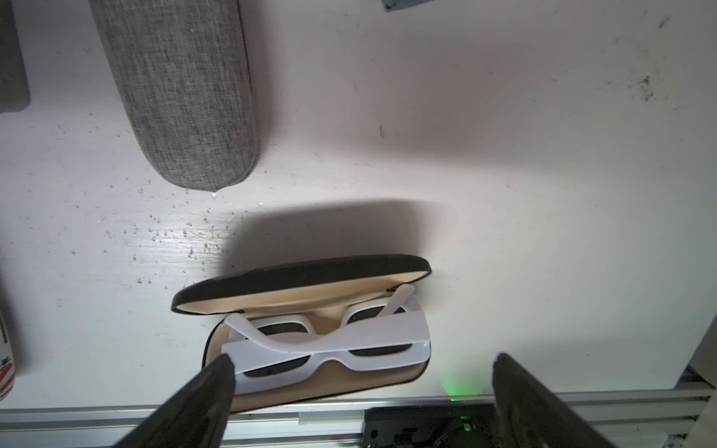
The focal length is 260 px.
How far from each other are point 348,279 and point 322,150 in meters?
0.081

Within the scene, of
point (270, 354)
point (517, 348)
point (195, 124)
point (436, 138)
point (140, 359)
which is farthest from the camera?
point (517, 348)

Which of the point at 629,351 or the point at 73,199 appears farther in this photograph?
the point at 629,351

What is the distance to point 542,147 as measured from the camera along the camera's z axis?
19.1 cm

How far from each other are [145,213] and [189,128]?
8.1 centimetres

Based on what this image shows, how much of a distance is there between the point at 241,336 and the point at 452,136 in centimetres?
18.5

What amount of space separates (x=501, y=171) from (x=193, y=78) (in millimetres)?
200

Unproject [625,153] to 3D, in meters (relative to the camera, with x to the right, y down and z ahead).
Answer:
(0.208, -0.051, 0.200)

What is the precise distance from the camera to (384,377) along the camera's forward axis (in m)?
0.174

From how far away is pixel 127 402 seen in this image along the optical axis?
221 millimetres

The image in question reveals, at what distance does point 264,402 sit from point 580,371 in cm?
31.5

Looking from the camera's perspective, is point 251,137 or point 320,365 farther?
point 320,365

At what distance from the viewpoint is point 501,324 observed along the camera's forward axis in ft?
0.791

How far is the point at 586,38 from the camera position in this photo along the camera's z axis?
170mm

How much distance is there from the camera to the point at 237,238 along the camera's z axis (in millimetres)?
187

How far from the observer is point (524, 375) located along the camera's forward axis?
0.078 meters

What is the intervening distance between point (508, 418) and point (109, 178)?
9.35 inches

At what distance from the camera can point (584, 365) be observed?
0.272 metres

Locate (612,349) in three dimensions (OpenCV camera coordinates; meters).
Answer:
(0.264, 0.122, 0.270)

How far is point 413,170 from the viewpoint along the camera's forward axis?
185 mm

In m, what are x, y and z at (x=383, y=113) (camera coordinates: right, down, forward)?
(0.016, -0.068, 0.170)

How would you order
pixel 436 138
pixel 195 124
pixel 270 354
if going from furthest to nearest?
pixel 436 138
pixel 270 354
pixel 195 124

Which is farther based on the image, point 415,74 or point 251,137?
point 415,74
